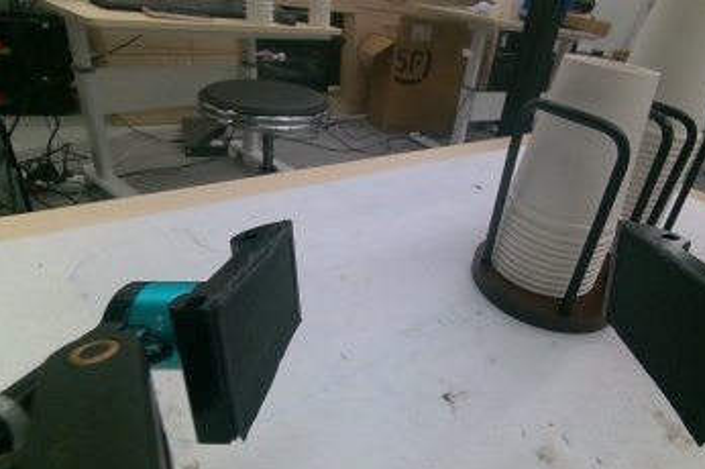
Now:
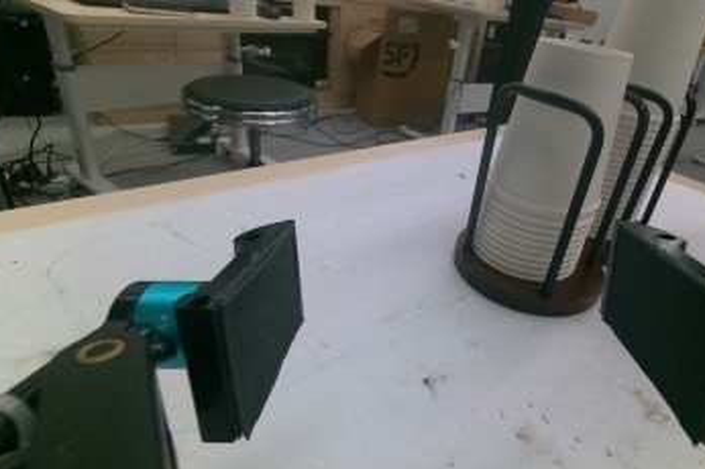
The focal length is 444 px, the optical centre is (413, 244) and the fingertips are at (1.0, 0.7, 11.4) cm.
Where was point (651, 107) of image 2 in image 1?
[675, 125]
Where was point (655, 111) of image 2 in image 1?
[679, 129]
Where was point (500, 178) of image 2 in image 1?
[521, 192]
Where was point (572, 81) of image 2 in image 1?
[597, 98]
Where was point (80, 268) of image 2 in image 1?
[103, 273]
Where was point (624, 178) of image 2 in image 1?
[646, 195]
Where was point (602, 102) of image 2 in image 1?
[627, 120]
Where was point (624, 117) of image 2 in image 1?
[647, 134]
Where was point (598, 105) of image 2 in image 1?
[623, 122]
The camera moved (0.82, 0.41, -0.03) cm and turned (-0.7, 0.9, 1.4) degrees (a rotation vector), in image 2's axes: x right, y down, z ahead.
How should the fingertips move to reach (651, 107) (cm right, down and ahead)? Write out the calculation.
Same point in image 1: (675, 125)
Lens distortion: small, but there's too little parallax to triangulate reliably
Depth by eye ≈ 30.4 cm
Right of the camera ≈ 16.4 cm
Down from the camera ≈ -9.5 cm
From the fingertips = (right, down, depth) - fingertips = (16.4, -9.5, 30.4) - (1.0, 0.7, 11.4) = (15.4, -10.2, 19.0) cm
If I closed now, would that point be between the fingertips? no
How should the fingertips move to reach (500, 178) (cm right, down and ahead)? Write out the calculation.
Same point in image 1: (521, 192)
Lens distortion: small, but there's too little parallax to triangulate reliably
Depth by eye ≈ 28.2 cm
Right of the camera = (x - centre x) × depth / focal length = (500 - 413) × 28.2 / 444 = 5.5 cm
Down from the camera = (y - centre y) × depth / focal length = (178 - 244) × 28.2 / 444 = -4.2 cm
From the fingertips = (right, down, depth) - fingertips = (5.5, -4.2, 28.2) - (1.0, 0.7, 11.4) = (4.5, -4.9, 16.8) cm
If I closed now, would that point be between the fingertips? no
